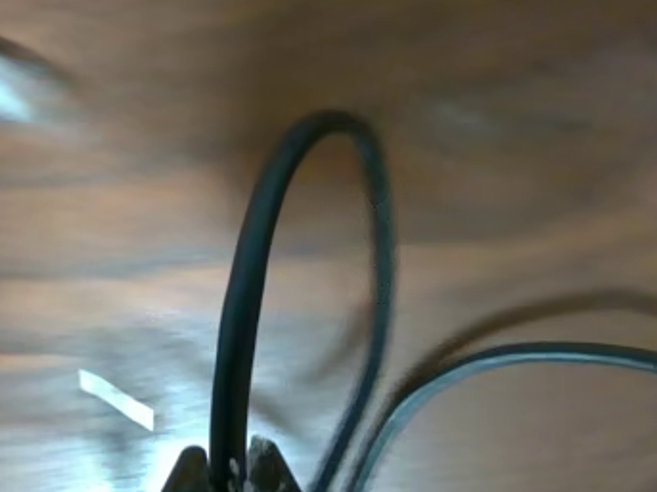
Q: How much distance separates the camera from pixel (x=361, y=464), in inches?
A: 6.7 in.
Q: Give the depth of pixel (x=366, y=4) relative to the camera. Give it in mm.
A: 157 mm.
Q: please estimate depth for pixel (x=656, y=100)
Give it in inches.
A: 6.6 in.
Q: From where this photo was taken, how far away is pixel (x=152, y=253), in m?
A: 0.158 m.
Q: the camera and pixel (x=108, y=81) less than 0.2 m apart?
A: Yes.
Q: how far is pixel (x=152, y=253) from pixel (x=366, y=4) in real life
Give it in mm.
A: 81 mm.
